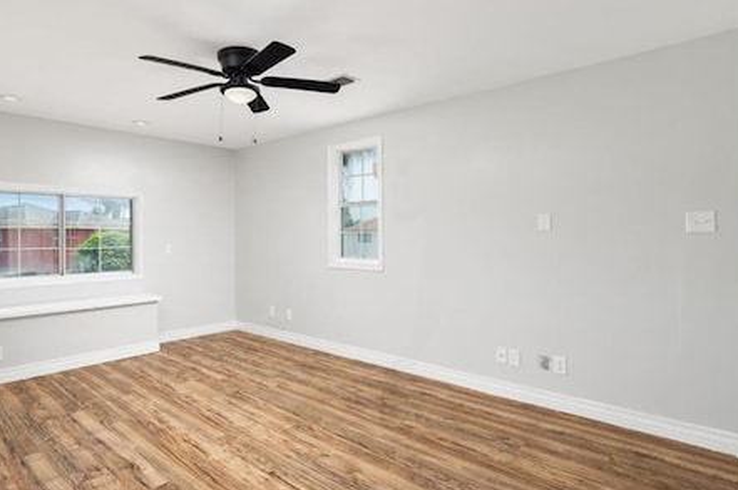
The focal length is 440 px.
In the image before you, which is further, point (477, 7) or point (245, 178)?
point (245, 178)

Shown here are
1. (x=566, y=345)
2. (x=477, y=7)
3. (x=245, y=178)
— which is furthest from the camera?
(x=245, y=178)

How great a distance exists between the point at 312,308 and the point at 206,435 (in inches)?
96.9

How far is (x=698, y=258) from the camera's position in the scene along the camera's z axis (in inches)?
123

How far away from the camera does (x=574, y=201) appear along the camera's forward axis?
3539 millimetres

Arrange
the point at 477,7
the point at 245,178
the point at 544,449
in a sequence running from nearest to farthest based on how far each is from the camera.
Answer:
1. the point at 477,7
2. the point at 544,449
3. the point at 245,178

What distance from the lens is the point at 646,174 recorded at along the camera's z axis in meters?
3.26

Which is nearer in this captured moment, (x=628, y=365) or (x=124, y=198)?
(x=628, y=365)

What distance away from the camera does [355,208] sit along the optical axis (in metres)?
4.99

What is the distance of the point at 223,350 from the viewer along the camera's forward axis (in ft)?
16.4

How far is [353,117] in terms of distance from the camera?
4674 millimetres

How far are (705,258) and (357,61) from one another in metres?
2.56

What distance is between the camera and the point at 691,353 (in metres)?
3.14

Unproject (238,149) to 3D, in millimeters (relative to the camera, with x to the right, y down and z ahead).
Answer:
(-1881, -1357, 6044)

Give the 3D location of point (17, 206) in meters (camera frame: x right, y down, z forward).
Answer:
(-3.69, -0.40, 4.15)

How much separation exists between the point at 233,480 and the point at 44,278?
3.46 meters

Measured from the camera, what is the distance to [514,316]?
3.81 meters

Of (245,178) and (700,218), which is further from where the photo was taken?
(245,178)

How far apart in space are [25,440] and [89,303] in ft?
6.45

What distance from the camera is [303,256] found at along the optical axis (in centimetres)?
533

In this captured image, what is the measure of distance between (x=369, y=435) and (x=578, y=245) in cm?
205

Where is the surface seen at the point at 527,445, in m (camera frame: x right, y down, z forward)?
(0.96, 1.26, 3.00)

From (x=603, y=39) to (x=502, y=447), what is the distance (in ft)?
8.65
